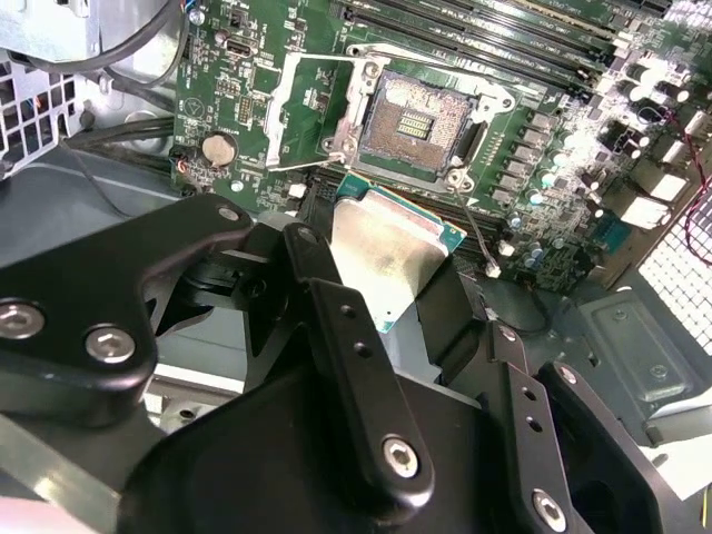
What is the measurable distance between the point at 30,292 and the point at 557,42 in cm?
26.7

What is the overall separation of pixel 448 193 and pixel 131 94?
0.702 feet

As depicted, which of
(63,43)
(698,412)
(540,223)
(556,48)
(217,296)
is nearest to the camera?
(217,296)

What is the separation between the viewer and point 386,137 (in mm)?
271

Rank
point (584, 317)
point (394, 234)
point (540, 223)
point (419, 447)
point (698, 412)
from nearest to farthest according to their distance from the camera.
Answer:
1. point (419, 447)
2. point (394, 234)
3. point (698, 412)
4. point (584, 317)
5. point (540, 223)

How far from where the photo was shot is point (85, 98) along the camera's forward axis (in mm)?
280

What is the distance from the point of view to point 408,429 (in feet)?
0.226

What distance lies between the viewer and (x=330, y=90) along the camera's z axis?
10.20 inches

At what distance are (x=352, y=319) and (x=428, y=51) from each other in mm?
206

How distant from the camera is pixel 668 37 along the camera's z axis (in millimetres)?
237

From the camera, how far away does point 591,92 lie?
0.796 ft

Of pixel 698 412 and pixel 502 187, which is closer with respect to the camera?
pixel 698 412

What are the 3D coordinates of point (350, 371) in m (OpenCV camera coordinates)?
(-0.001, 0.018, 0.075)

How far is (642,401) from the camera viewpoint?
22.4 centimetres

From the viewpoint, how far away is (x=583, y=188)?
0.947 feet

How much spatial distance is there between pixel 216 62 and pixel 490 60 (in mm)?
155

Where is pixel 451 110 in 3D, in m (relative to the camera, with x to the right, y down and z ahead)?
(0.057, -0.091, 0.261)

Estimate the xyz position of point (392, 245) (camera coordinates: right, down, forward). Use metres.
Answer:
(0.013, -0.006, 0.148)

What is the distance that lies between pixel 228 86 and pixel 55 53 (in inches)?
3.86

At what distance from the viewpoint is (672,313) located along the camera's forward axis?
0.815 feet

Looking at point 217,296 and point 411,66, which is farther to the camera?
point 411,66

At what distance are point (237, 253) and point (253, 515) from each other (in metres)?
0.063

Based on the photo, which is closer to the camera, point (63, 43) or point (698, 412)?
point (63, 43)
